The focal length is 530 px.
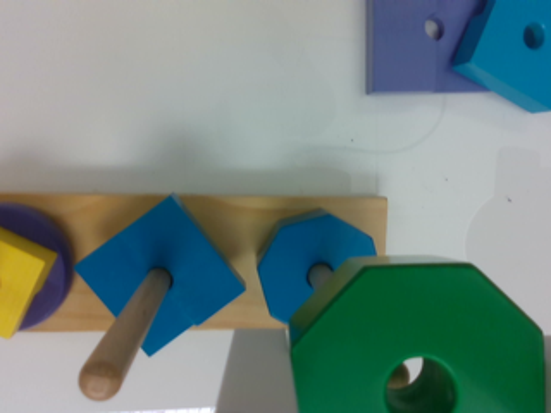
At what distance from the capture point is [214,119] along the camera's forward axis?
34.1 cm

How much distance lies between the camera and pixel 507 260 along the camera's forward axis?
36.3cm

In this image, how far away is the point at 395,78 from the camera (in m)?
0.326

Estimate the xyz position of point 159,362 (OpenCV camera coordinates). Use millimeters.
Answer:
(-79, 106, 358)

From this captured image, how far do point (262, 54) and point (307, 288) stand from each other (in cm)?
15.1

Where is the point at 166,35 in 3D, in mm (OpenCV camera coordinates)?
(-69, -107, 334)

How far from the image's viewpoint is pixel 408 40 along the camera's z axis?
1.061 feet

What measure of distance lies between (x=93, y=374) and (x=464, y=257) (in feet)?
0.882

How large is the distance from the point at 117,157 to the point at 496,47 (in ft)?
0.794

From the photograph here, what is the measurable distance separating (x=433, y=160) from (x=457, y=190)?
2.6 centimetres

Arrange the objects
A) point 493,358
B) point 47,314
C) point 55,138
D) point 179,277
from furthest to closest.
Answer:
point 55,138, point 47,314, point 179,277, point 493,358

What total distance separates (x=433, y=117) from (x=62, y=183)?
0.799ft

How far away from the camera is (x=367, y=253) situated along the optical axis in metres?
0.306

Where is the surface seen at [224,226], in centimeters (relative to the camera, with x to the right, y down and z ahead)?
(-3.3, 1.3, 32.9)

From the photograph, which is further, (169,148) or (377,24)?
(169,148)

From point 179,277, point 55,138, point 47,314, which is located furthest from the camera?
point 55,138

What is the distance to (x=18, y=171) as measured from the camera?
338 millimetres

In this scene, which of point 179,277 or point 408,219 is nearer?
point 179,277

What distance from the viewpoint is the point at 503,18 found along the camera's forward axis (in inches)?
12.39

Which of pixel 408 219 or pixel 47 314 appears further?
pixel 408 219

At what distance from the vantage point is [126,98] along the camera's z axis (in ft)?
1.104

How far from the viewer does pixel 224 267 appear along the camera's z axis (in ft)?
0.968

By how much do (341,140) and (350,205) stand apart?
46 mm
